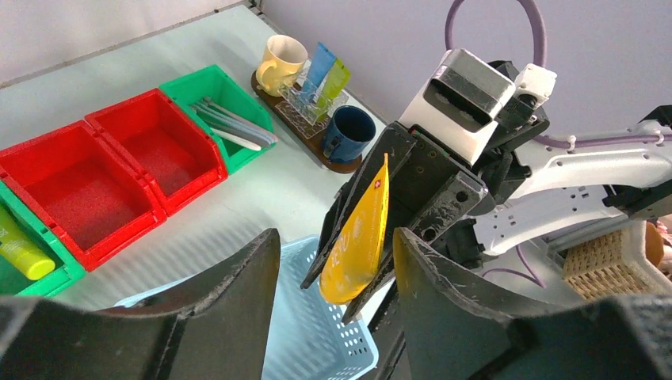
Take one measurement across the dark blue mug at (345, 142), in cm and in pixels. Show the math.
Actual size ~ 11.8 cm
Endpoints: (336, 163), (361, 109)
Apparent size = sqrt((361 - 336)**2 + (163 - 109)**2) = 60 px
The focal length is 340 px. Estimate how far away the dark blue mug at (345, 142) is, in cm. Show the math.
Depth = focal length * actual size / apparent size = 340 * 11.8 / 60 = 66.9 cm
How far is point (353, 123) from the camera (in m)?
0.691
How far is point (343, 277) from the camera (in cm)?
16.6
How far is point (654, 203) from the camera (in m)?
0.386
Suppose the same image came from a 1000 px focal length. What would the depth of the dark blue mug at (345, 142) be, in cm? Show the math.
Depth = focal length * actual size / apparent size = 1000 * 11.8 / 60 = 196.7 cm
